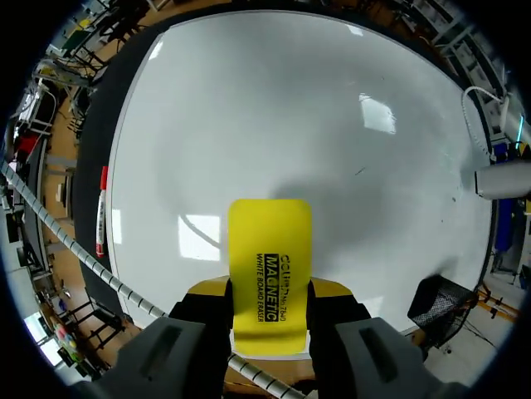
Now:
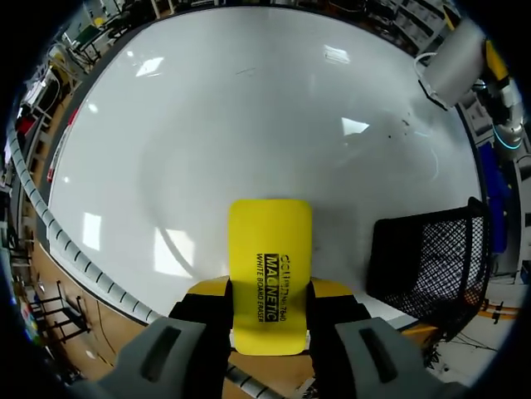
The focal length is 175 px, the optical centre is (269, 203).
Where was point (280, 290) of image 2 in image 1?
moved
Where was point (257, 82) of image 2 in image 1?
[375, 188]
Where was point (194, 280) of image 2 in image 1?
hidden
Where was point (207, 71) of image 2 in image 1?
[326, 163]
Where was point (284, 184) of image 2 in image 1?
[385, 277]
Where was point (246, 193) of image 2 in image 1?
[366, 287]
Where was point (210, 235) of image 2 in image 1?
hidden
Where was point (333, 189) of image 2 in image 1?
[406, 272]
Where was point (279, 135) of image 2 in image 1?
[387, 244]
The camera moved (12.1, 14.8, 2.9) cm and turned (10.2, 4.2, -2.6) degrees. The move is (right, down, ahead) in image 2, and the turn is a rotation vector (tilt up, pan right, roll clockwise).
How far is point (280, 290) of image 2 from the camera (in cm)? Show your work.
Match in image 1: it moved, so can't triangulate
Depth ~ 9.8 cm
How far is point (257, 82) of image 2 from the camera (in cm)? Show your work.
Match in image 1: (375, 188)
Lens distortion: too large to triangulate
Depth ~ 15.4 cm
